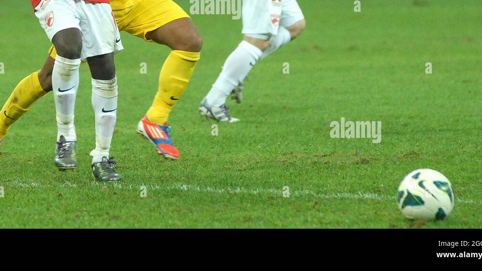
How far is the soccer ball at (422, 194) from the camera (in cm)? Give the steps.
Endpoints: (397, 194), (454, 194)
Actual size ~ 28.4 cm
Size in pixels = 454 - 397 = 57 px
Focal length ~ 950 px
Depth = focal length * actual size / size in pixels = 950 * 28.4 / 57 = 473.3 cm
